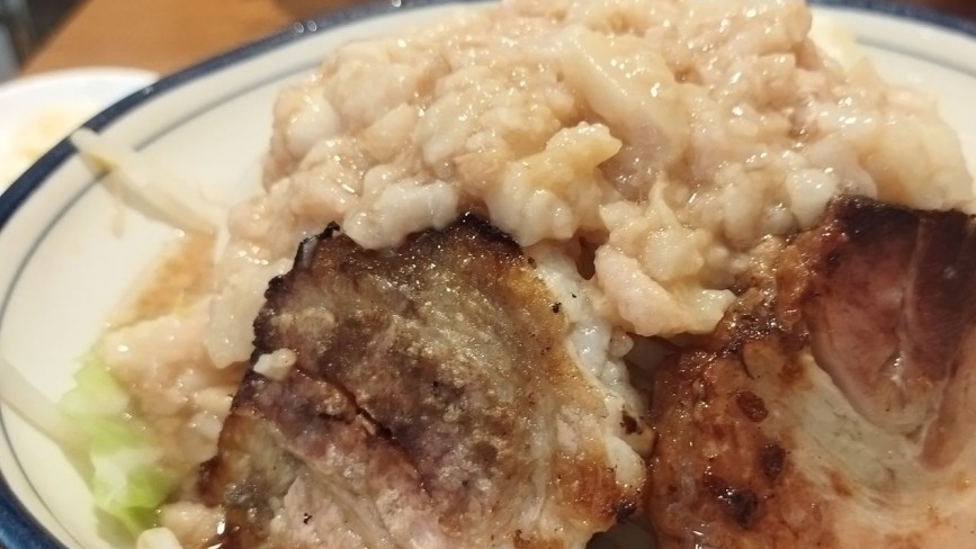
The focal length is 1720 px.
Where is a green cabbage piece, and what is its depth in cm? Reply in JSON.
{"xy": [115, 449], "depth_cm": 31.9}
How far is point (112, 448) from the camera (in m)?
0.318
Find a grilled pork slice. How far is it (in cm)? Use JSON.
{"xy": [858, 448], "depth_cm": 29.8}
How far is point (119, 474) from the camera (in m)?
0.314
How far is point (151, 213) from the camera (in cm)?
37.0
